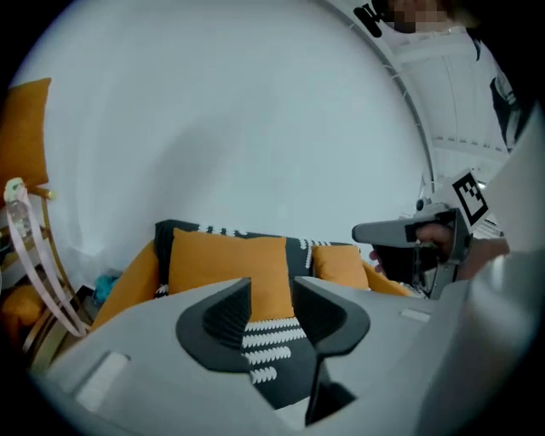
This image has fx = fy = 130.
[request] Where along the depth axis is the surface at (154, 186), counting from the camera? Answer in a sentence.
[reply] That's 479 mm.
[request] How far do you reckon the surface at (194, 282) is from the surface at (286, 162)? Tell me briefly.
[reply] Close to 702 mm.
[request] Has the surface at (194, 282) got more than 200 mm of space between it and the camera? (yes/no)
[reply] Yes.
[request] How distant is the surface at (236, 104) from the surface at (341, 313)? Tell me briefly.
[reply] Estimated: 774 mm.
[request] Estimate the camera's range to the surface at (341, 313). Tell me briefly.
[reply] Estimated at 56 mm.
